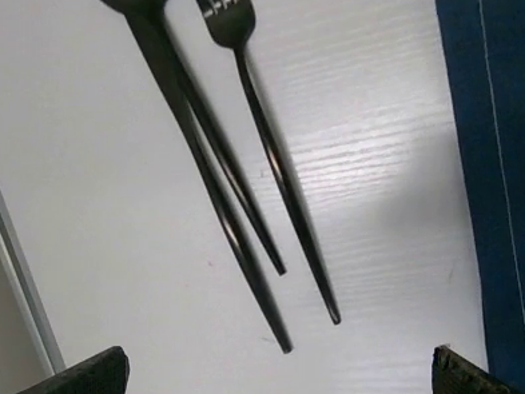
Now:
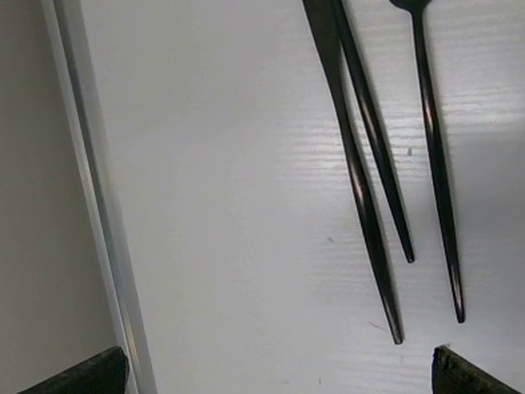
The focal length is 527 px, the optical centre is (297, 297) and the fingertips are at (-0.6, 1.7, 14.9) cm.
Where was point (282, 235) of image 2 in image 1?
[168, 268]
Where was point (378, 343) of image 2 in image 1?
[271, 355]
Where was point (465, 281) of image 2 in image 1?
[332, 285]
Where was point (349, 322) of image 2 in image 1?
[242, 339]
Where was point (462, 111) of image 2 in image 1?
[296, 131]
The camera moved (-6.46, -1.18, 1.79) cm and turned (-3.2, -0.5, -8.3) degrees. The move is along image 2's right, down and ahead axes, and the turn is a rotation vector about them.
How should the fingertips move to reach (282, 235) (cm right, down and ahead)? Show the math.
In image 1: (168, 268)
Lens distortion: small
With the camera's turn undone = (168, 268) rotated by (3.2, 0.5, 8.3) degrees = (180, 220)
Shift in x = 180 − 282 = -102 px
Pixels from centre = 180 − 297 = -117 px
Depth = (focal length × move right − pixels from centre × move ahead) ÷ shift = (527 × (-6.46) − (-117) × 1.79) ÷ (-102) = (-3404.42 − (-209.43)) ÷ (-102) = -3194.99 ÷ (-102) = 31.3 cm
Right of the camera = (x − centre x) × depth ÷ focal length = (282 − 297) × 31.3 ÷ 527 = -0.9 cm
Down from the camera = (y − centre y) × depth ÷ focal length = (235 − 297) × 31.3 ÷ 527 = -3.7 cm
From the fingertips = (right, down, depth) − fingertips = (-0.9, -3.7, 31.3) − (-0.6, 1.7, 14.9) = (-0.3, -5.4, 16.4) cm
Would the fingertips close on that exact spot? no
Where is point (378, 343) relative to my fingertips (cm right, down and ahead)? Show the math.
In image 1: (271, 355)
Lens distortion: small
With the camera's turn undone = (271, 355) rotated by (3.2, 0.5, 8.3) degrees = (270, 321)
Shift in x = 270 − 378 = -108 px
Pixels from centre = 270 − 297 = -27 px
Depth = (focal length × move right − pixels from centre × move ahead) ÷ shift = (527 × (-6.46) − (-27) × 1.79) ÷ (-108) = (-3404.42 − (-48.33)) ÷ (-108) = -3356.09 ÷ (-108) = 31.1 cm
Right of the camera = (x − centre x) × depth ÷ focal length = (378 − 297) × 31.1 ÷ 527 = 4.8 cm
Down from the camera = (y − centre y) × depth ÷ focal length = (343 − 297) × 31.1 ÷ 527 = 2.7 cm
From the fingertips = (right, down, depth) − fingertips = (4.8, 2.7, 31.1) − (-0.6, 1.7, 14.9) = (5.4, 1.0, 16.2) cm
Would the fingertips close on that exact spot? no
